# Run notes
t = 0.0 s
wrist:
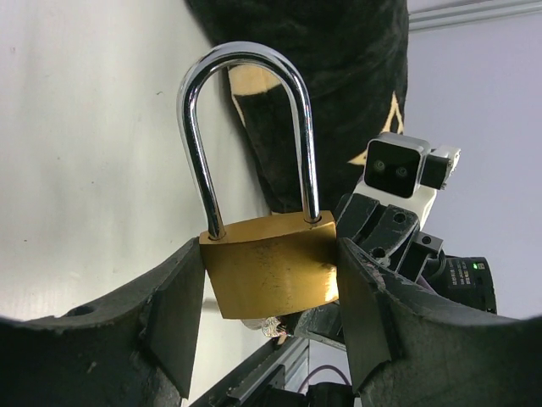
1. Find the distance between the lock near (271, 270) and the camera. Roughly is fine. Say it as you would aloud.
Fourteen centimetres.
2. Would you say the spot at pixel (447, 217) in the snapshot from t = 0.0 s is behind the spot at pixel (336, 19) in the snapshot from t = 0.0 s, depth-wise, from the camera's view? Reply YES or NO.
YES.
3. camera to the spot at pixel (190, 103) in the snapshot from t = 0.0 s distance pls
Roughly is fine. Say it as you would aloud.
Eleven centimetres.
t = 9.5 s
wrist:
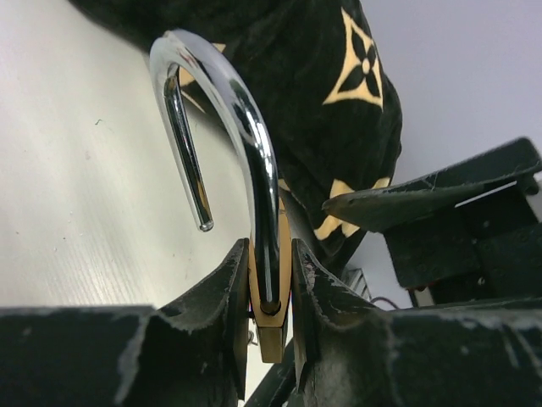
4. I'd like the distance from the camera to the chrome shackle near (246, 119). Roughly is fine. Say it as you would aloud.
Ten centimetres.
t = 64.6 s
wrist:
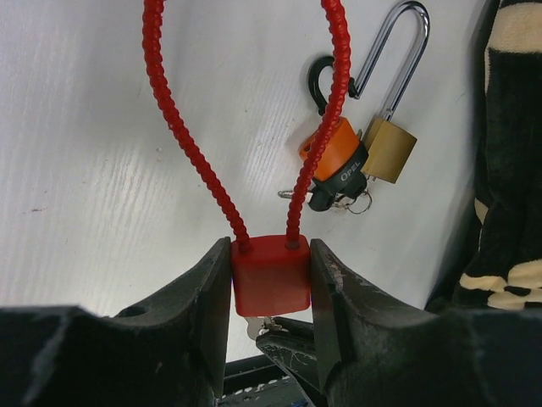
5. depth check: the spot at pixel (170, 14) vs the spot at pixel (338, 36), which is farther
The spot at pixel (170, 14).
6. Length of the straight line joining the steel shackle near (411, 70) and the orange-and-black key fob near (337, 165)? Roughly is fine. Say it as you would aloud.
Ten centimetres.
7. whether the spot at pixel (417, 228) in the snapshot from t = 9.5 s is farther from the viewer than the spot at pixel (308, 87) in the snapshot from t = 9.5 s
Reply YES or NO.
NO.
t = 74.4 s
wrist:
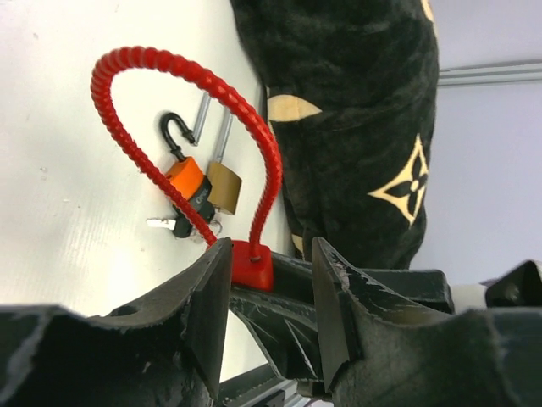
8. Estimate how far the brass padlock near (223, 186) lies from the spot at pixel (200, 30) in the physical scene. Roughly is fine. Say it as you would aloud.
Sixteen centimetres.
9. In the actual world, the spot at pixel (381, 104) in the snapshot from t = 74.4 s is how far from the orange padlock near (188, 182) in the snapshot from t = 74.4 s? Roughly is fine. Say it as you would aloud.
Twenty-six centimetres.
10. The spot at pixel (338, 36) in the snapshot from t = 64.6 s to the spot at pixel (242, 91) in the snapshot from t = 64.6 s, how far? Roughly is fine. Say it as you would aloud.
Ten centimetres.
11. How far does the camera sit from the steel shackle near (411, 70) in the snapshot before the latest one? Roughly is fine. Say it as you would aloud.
Twenty-six centimetres.
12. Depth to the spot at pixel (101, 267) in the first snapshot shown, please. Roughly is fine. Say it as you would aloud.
Twenty-four centimetres.
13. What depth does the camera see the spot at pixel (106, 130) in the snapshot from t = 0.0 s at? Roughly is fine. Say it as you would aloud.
Twenty-four centimetres.
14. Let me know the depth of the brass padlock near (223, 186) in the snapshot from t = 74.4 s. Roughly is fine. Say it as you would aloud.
Thirty-six centimetres.
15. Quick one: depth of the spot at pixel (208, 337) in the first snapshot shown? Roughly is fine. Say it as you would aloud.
Thirty-seven centimetres.
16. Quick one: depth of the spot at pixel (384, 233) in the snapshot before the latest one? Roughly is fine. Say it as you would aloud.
Thirty-six centimetres.
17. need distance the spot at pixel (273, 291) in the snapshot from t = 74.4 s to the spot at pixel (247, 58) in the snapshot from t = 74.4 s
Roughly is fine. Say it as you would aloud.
Thirty-three centimetres.
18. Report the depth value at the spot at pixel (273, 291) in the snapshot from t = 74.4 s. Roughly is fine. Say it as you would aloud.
Seventeen centimetres.
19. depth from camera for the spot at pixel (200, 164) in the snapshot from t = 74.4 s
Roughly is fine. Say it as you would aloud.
Thirty-five centimetres.
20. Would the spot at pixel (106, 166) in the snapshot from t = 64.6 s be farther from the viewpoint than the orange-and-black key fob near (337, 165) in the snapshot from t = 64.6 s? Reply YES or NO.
NO.
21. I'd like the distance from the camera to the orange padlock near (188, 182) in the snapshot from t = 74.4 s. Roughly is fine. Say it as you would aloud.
Thirty-one centimetres.
